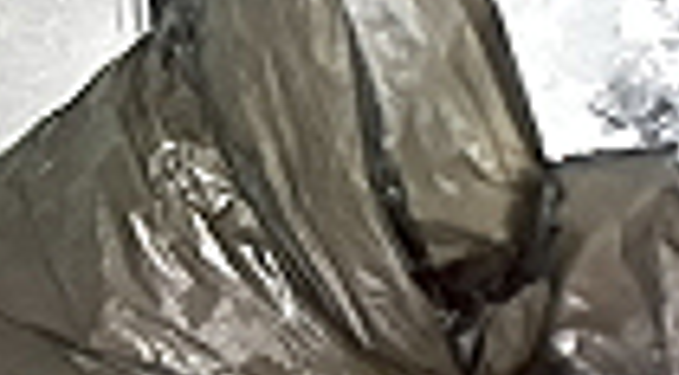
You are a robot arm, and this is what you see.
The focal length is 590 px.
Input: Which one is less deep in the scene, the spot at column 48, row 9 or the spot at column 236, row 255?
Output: The spot at column 236, row 255.
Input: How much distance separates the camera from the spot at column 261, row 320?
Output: 133 millimeters.
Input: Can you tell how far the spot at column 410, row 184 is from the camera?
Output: 123 millimeters.
